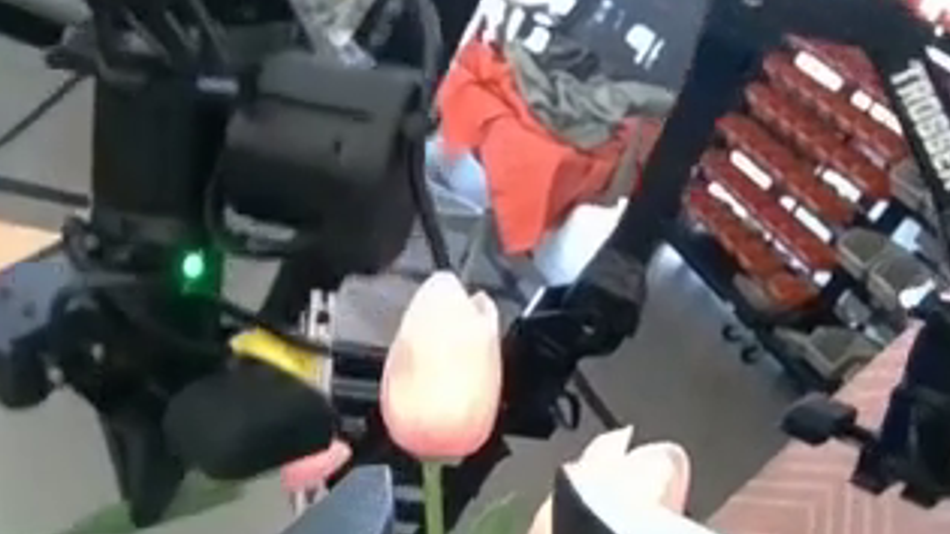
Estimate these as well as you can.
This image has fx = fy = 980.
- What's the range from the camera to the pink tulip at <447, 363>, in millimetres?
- Maybe 264 mm.
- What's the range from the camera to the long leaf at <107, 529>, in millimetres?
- Maybe 542 mm.
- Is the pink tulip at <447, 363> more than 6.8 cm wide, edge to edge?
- No
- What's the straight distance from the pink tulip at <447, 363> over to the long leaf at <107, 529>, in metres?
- roughly 0.339 m
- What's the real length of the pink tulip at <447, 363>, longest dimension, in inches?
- 2.0 in.
